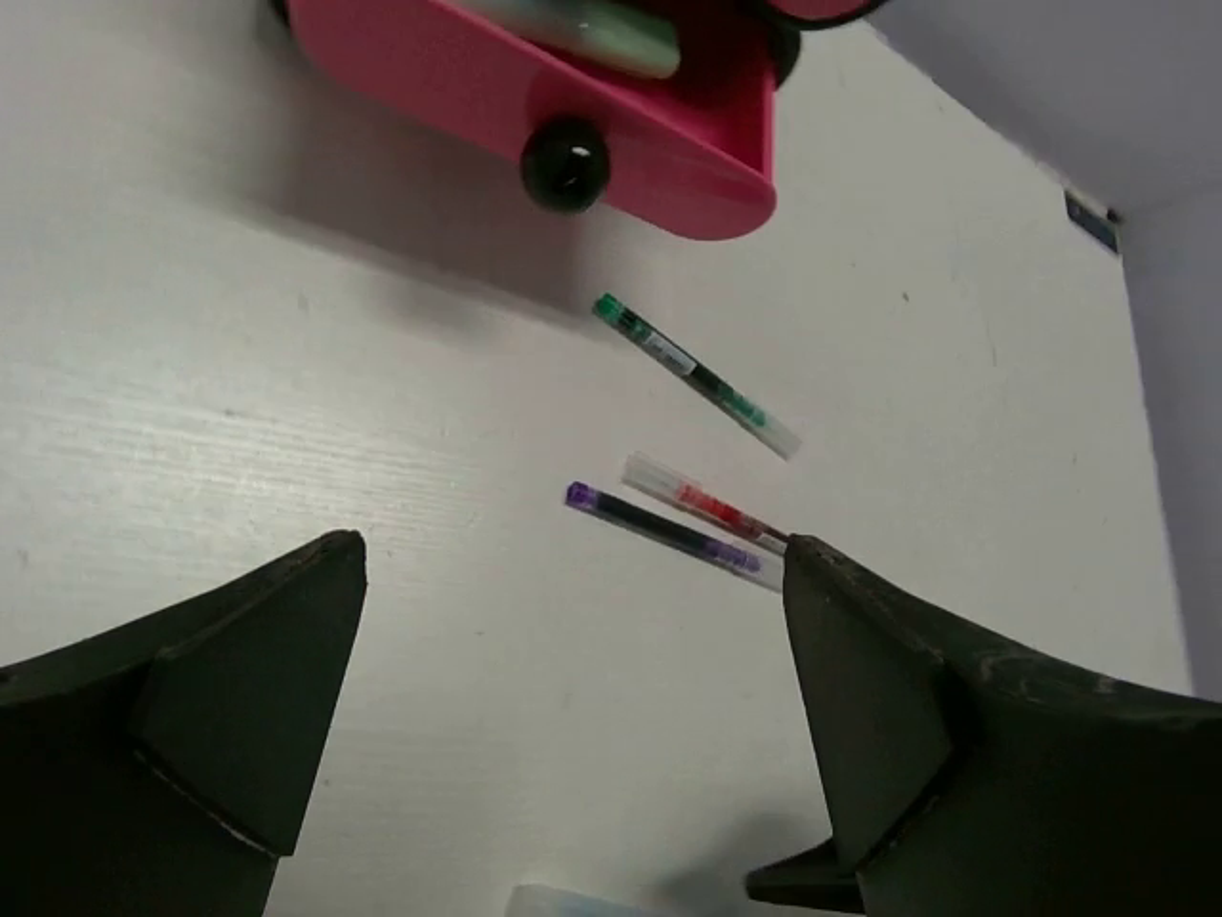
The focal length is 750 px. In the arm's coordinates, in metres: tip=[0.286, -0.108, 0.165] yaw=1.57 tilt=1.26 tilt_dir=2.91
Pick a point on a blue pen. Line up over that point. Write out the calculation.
Blue pen: pixel (669, 532)
Spot straight below the gripper: (343, 614)
Error right in the picture ~ 0.146 m
Error up in the picture ~ 0.047 m
Picture right, in the arm's axes = (cos(yaw), sin(yaw)) = (cos(1.57), sin(1.57)) = (0.001, 1.000)
Picture up, in the arm's axes = (-sin(yaw), cos(yaw)) = (-1.000, 0.001)
Move = error right * picture right + error up * picture up = 0.146 * (0.001, 1.000) + 0.047 * (-1.000, 0.001) = (-0.047, 0.146) m
Goal = tip + move = (0.286, -0.108) + (-0.047, 0.146) = (0.239, 0.038) m
Distance to move = sqrt((-0.047)**2 + 0.146**2) = 0.153 m
Lined up to begin with (within 0.02 m)? 0.153 >= 0.02, so no
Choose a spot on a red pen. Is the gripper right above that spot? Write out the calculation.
Red pen: pixel (703, 503)
Spot straight below the gripper: (343, 614)
Error right in the picture ~ 0.166 m
Error up in the picture ~ 0.064 m
Picture right, in the arm's axes = (cos(yaw), sin(yaw)) = (cos(1.57), sin(1.57)) = (0.001, 1.000)
Picture up, in the arm's axes = (-sin(yaw), cos(yaw)) = (-1.000, 0.001)
Move = error right * picture right + error up * picture up = 0.166 * (0.001, 1.000) + 0.064 * (-1.000, 0.001) = (-0.064, 0.166) m
Goal = tip + move = (0.286, -0.108) + (-0.064, 0.166) = (0.222, 0.058) m
Distance to move = sqrt((-0.064)**2 + 0.166**2) = 0.178 m
Lined up (within 0.02 m)? 0.178 >= 0.02, so no
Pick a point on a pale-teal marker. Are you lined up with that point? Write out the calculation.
Pale-teal marker: pixel (604, 33)
Spot straight below the gripper: (343, 614)
Error right in the picture ~ 0.045 m
Error up in the picture ~ 0.207 m
Picture right, in the arm's axes = (cos(yaw), sin(yaw)) = (cos(1.57), sin(1.57)) = (0.001, 1.000)
Picture up, in the arm's axes = (-sin(yaw), cos(yaw)) = (-1.000, 0.001)
Move = error right * picture right + error up * picture up = 0.045 * (0.001, 1.000) + 0.207 * (-1.000, 0.001) = (-0.207, 0.045) m
Goal = tip + move = (0.286, -0.108) + (-0.207, 0.045) = (0.079, -0.063) m
Distance to move = sqrt((-0.207)**2 + 0.045**2) = 0.212 m
Lined up (within 0.02 m)? 0.212 >= 0.02, so no
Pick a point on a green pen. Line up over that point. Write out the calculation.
Green pen: pixel (692, 371)
Spot straight below the gripper: (343, 614)
Error right in the picture ~ 0.159 m
Error up in the picture ~ 0.132 m
Picture right, in the arm's axes = (cos(yaw), sin(yaw)) = (cos(1.57), sin(1.57)) = (0.001, 1.000)
Picture up, in the arm's axes = (-sin(yaw), cos(yaw)) = (-1.000, 0.001)
Move = error right * picture right + error up * picture up = 0.159 * (0.001, 1.000) + 0.132 * (-1.000, 0.001) = (-0.132, 0.159) m
Goal = tip + move = (0.286, -0.108) + (-0.132, 0.159) = (0.154, 0.051) m
Distance to move = sqrt((-0.132)**2 + 0.159**2) = 0.207 m
Lined up to begin with (within 0.02 m)? 0.207 >= 0.02, so no
